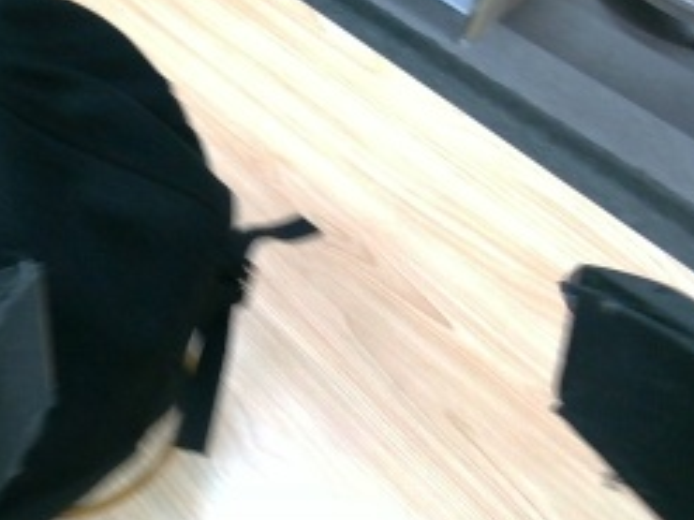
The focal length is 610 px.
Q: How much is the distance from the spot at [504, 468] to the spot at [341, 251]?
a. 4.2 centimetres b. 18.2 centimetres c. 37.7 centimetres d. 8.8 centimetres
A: b
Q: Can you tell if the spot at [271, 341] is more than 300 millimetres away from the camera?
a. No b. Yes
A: b
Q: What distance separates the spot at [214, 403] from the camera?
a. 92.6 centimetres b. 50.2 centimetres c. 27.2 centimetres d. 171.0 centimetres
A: c
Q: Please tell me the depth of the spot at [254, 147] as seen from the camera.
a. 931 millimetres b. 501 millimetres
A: b
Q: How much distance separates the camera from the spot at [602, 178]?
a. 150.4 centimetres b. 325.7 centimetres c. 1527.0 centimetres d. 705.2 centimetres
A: a
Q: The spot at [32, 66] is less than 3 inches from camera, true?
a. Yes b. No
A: b
